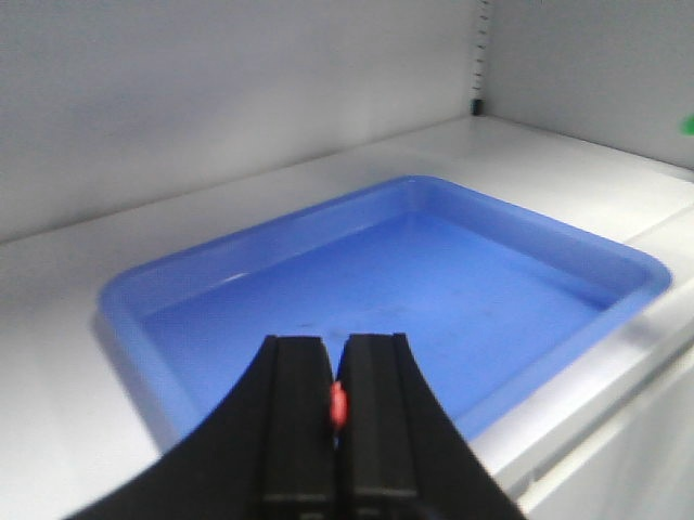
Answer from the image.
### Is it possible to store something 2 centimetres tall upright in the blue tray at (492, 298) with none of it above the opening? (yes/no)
yes

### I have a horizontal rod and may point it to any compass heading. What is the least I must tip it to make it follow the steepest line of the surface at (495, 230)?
~72 deg

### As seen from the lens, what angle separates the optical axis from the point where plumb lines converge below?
~59 deg

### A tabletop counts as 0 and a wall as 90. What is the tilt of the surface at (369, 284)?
~1 deg

